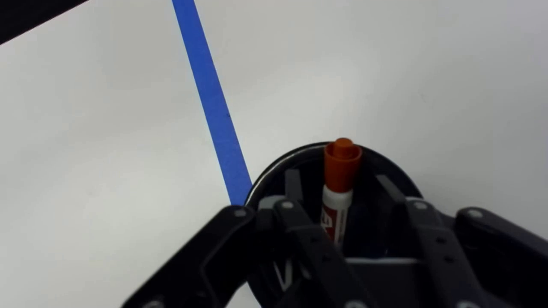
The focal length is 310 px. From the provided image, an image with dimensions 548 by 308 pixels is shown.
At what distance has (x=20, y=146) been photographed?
34.9 cm

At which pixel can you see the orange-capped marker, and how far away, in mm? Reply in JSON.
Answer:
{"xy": [338, 193], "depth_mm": 170}

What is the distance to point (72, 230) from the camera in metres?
0.312

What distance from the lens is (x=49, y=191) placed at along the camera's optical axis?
32.8 centimetres

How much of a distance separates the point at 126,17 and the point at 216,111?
166 millimetres

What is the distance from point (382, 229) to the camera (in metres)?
0.146

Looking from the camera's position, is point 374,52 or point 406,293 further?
point 374,52

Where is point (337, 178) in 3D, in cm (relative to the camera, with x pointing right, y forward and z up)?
(3.2, 16.3, -1.2)

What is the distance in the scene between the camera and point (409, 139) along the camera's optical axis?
10.18 inches

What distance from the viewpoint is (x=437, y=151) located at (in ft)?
0.825

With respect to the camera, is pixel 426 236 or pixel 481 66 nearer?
pixel 426 236

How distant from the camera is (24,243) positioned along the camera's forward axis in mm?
321

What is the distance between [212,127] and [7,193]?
0.241m

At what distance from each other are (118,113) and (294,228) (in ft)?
0.954

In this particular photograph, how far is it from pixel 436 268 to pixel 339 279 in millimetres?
28

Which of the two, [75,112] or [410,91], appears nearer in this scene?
[410,91]

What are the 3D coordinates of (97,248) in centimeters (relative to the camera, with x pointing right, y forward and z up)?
(-17.1, 30.1, -9.0)

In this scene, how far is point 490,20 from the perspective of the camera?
0.265 m
